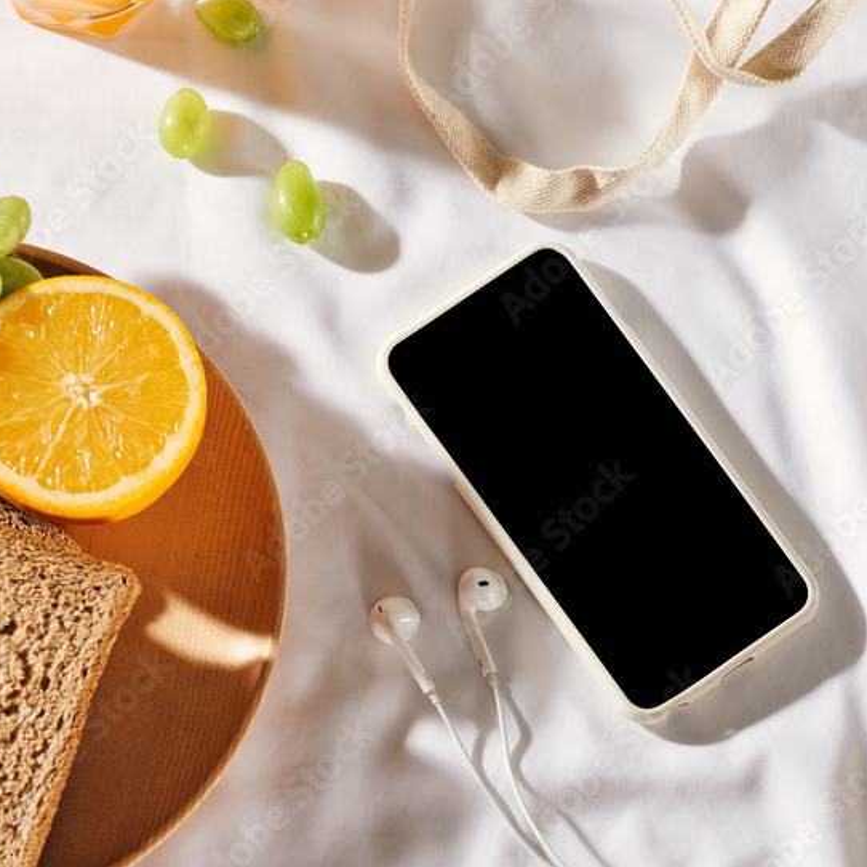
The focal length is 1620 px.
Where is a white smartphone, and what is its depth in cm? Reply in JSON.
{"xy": [597, 483], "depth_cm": 51.9}
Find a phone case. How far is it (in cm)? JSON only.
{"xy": [517, 554], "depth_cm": 51.6}
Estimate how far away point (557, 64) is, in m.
0.569
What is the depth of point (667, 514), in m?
0.519
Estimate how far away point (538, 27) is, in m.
0.571
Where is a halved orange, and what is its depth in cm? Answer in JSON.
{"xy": [82, 397], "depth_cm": 47.3}
